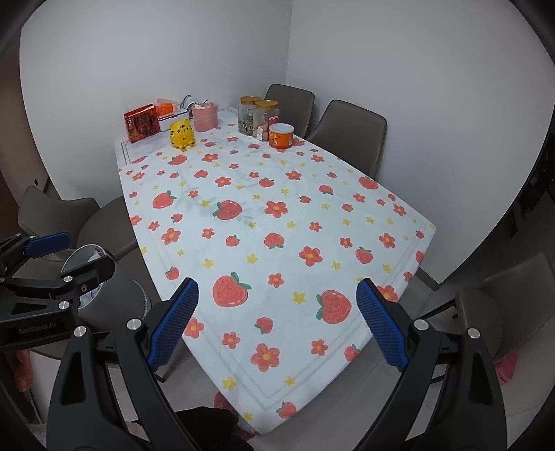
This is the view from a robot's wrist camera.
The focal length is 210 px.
Between the surface at (x=218, y=55) and the surface at (x=166, y=174), the more distant from the lens is the surface at (x=218, y=55).
The distance of the surface at (x=166, y=174) from the surface at (x=203, y=155) is about 17.5cm.
The 3D distance between the surface at (x=218, y=55) and the surface at (x=248, y=145) comes to 76.1cm.
The distance between the lens and the surface at (x=203, y=155) is 81.6cm.
The real-world distance between the surface at (x=345, y=176) and the surface at (x=290, y=331) is approximately 60.4cm.
The distance from the camera to the surface at (x=345, y=176) is 77.8cm.
From the camera, the surface at (x=248, y=145) is more distant than the surface at (x=266, y=254) by 37.6cm.
In this image, the depth of the surface at (x=290, y=331) is roughly 39.1cm.
